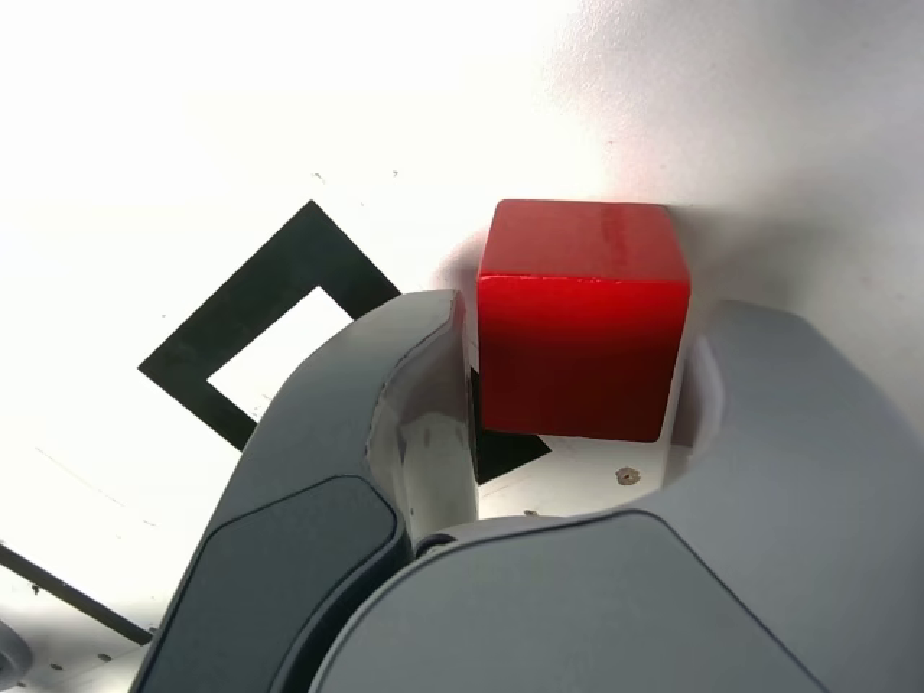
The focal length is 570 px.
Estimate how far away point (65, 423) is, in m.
0.22
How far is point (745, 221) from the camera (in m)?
0.13
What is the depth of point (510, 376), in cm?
11.8
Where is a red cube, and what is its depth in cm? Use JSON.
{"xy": [582, 280], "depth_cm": 10.3}
